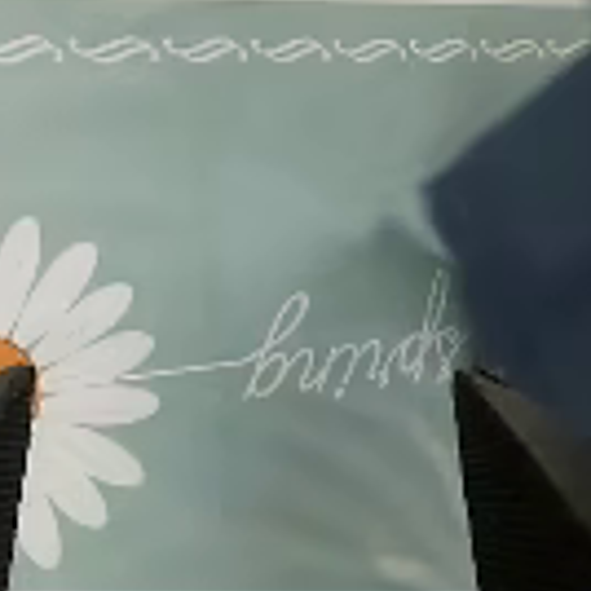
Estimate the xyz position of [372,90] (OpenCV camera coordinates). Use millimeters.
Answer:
(30, -81, 415)

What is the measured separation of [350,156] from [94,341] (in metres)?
0.123

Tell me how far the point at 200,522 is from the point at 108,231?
10.9 cm

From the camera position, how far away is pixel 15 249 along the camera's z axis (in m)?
0.351

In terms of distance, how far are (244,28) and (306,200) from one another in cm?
6.8

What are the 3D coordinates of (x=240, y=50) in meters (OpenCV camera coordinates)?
(-0.020, -0.091, 0.389)

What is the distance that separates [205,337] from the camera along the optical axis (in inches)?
15.04

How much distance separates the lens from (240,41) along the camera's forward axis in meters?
0.389

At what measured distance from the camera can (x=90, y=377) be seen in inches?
14.27

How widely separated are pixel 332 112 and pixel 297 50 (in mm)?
27

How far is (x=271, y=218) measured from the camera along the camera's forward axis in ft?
1.294

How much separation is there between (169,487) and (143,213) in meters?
0.097

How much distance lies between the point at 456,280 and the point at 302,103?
97mm

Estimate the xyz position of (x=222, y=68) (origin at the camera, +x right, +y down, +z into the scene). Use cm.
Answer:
(-2.7, -8.4, 38.6)

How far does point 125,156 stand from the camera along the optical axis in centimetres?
36.8

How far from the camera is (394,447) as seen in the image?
41.8 centimetres

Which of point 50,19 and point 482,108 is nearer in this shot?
point 50,19

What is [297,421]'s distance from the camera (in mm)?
399

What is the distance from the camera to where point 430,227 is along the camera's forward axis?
0.426 meters
